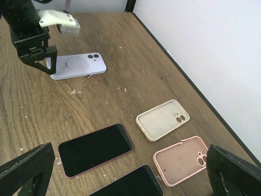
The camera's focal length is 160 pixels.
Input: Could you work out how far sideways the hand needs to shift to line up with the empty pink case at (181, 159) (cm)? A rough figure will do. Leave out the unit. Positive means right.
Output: +12
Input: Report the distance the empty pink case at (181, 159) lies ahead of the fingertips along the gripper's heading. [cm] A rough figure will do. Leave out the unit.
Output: 21
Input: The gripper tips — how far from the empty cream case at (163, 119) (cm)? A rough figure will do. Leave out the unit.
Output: 34
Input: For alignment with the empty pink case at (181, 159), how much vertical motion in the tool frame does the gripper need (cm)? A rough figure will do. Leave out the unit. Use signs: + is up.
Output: -22
